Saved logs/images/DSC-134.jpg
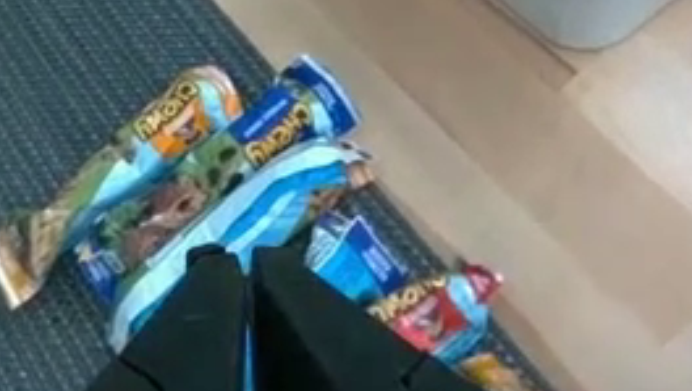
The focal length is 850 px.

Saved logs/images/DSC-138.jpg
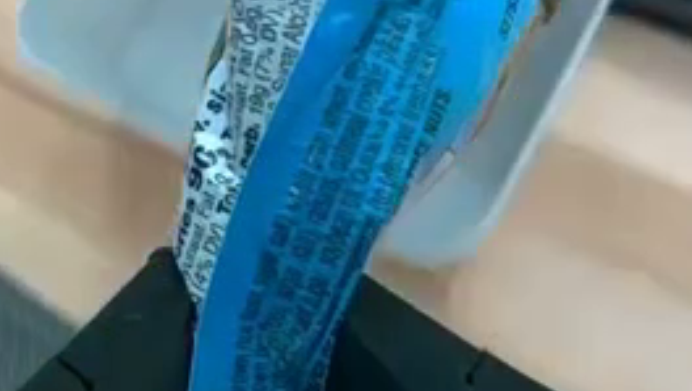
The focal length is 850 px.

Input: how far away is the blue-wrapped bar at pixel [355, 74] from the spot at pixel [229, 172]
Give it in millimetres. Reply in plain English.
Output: The 3D distance between the spot at pixel [229, 172] and the blue-wrapped bar at pixel [355, 74] comes to 15 mm.
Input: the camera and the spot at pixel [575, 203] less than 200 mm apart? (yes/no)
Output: no
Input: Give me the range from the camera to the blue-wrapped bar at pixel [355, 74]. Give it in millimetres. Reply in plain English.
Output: The distance from the camera to the blue-wrapped bar at pixel [355, 74] is 79 mm.
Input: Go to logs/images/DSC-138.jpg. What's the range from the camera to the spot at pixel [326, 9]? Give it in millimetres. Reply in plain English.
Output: From the lens, the spot at pixel [326, 9] is about 77 mm away.
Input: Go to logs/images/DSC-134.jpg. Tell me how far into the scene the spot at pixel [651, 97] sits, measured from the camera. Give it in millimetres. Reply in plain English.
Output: The depth of the spot at pixel [651, 97] is 364 mm.
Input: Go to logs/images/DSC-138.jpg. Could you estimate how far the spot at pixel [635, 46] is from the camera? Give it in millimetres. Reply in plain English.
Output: From the lens, the spot at pixel [635, 46] is about 358 mm away.
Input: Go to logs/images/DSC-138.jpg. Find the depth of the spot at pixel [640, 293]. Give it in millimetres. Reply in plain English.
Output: From where the picture was taken, the spot at pixel [640, 293] is about 338 mm away.
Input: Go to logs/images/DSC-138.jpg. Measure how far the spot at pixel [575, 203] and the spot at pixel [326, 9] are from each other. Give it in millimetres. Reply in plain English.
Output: The vector from the spot at pixel [575, 203] to the spot at pixel [326, 9] has a length of 286 mm.
